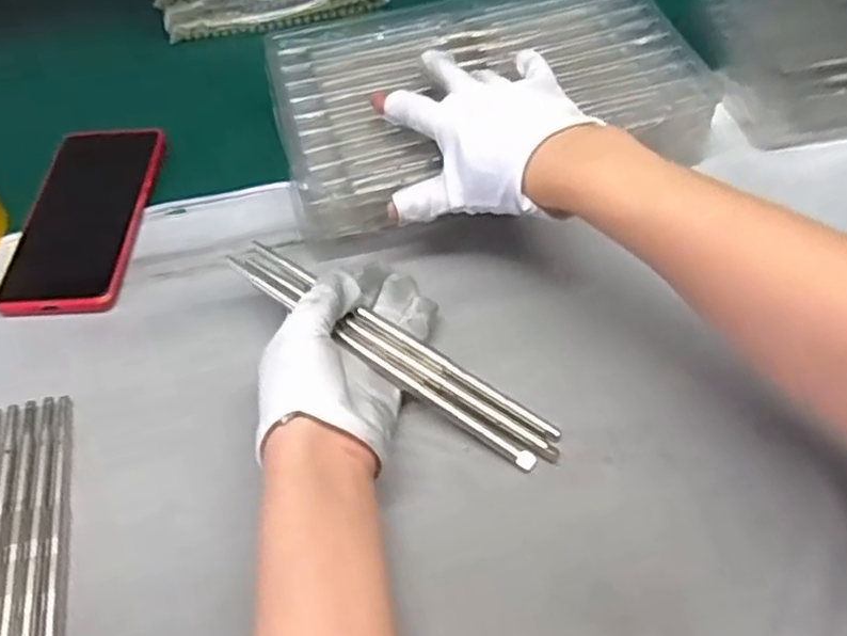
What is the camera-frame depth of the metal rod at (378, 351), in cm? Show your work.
Edge pixels: (242, 252), (555, 460)
Real size across the line of sight ≈ 21.2 cm
Size in pixels = √((555 − 242)² + (460 − 252)²) = 376 px
Focal length ≈ 740 px
Depth = focal length × real size / size in pixels = 740 × 21.2 / 376 = 41.7 cm
